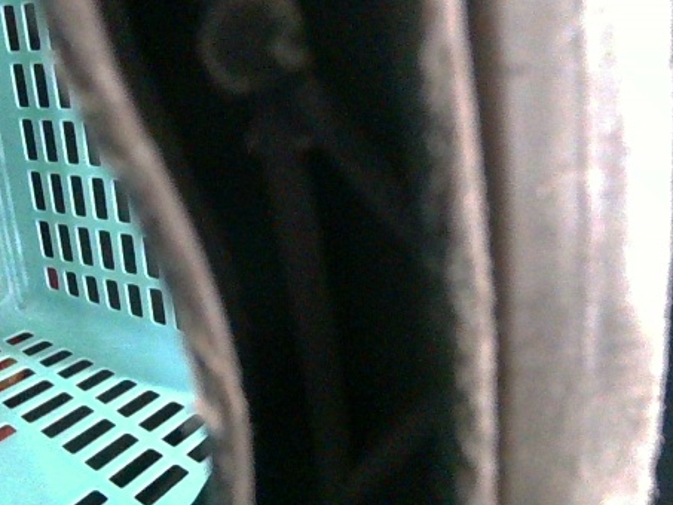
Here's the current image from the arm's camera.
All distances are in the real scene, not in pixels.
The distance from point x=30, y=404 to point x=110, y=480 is 7 centimeters.
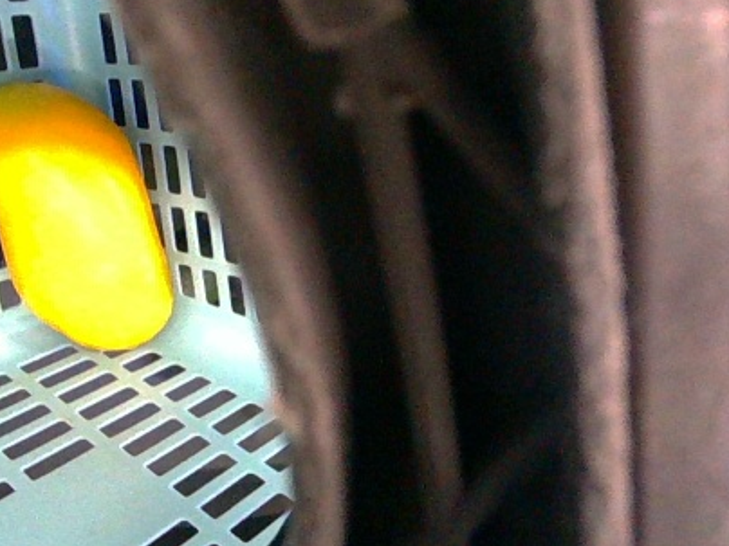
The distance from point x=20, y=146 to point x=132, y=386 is 10 centimeters.
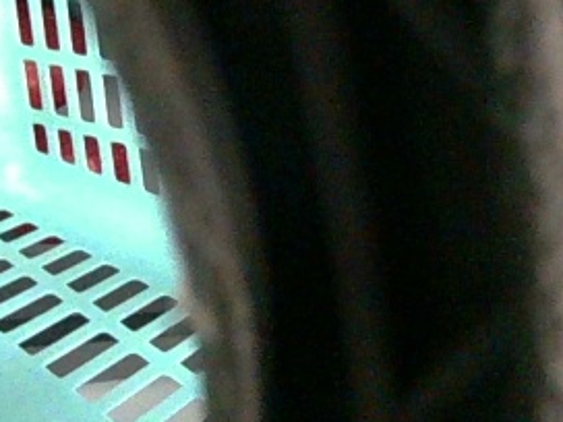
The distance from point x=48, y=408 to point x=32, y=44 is 15 centimeters.
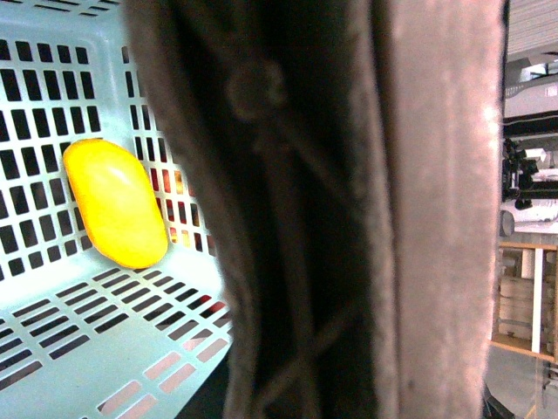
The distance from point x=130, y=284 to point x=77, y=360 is 8 centimeters.
